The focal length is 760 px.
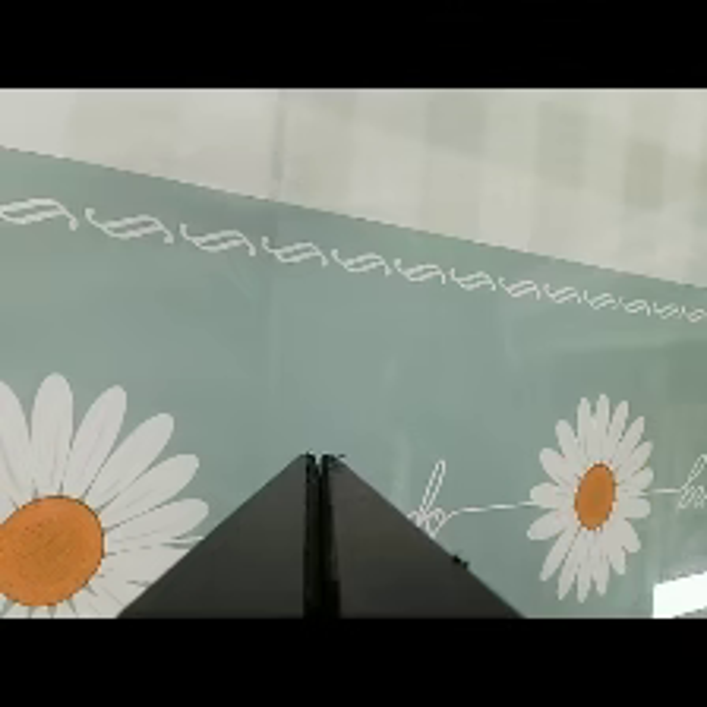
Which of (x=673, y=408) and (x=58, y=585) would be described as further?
(x=673, y=408)

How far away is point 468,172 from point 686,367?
0.231 meters

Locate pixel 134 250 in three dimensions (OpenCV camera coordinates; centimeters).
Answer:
(-6.8, -4.0, 26.6)

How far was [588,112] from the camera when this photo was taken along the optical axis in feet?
1.327

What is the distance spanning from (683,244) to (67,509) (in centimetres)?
39.5

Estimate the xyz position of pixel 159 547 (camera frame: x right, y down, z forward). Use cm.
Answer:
(-6.3, 6.7, 28.1)

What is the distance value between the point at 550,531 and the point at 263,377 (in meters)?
0.210

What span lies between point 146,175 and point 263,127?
0.052 m

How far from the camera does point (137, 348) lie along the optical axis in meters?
0.269

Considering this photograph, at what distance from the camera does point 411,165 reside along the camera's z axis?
0.336 metres

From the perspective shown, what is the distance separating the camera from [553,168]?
0.393 m

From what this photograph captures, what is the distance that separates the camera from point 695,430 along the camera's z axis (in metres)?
0.506

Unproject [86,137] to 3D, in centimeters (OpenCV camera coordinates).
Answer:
(-8.1, -7.6, 25.3)

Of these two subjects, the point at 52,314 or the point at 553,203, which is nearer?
the point at 52,314

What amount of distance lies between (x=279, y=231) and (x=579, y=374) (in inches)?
8.23

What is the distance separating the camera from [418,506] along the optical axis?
14.04 inches

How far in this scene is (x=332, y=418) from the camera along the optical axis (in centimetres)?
32.3

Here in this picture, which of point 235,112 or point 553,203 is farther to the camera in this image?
point 553,203

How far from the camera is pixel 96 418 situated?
10.35 inches

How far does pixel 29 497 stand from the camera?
0.252m

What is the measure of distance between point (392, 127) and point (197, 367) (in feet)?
0.448
